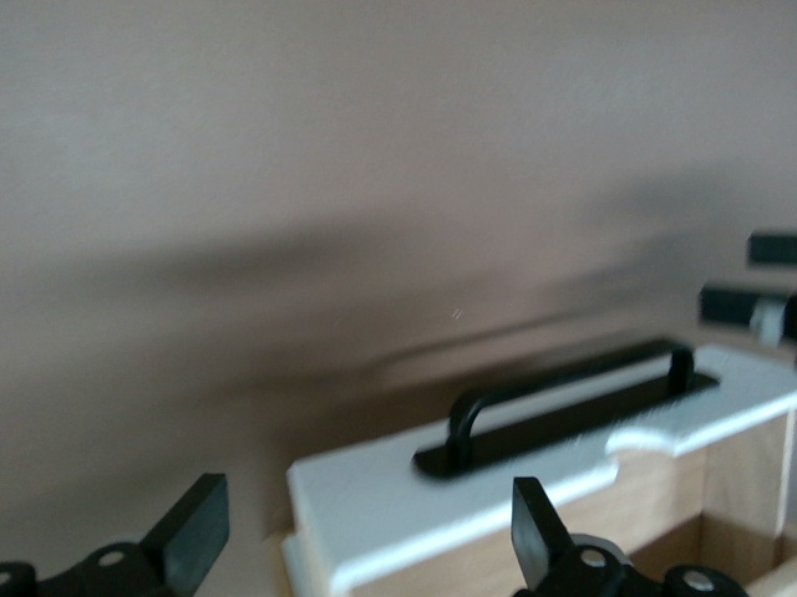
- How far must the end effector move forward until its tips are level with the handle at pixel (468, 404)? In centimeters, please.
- 10 cm or so.
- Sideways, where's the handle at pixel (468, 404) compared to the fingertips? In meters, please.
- It's 0.05 m to the right.
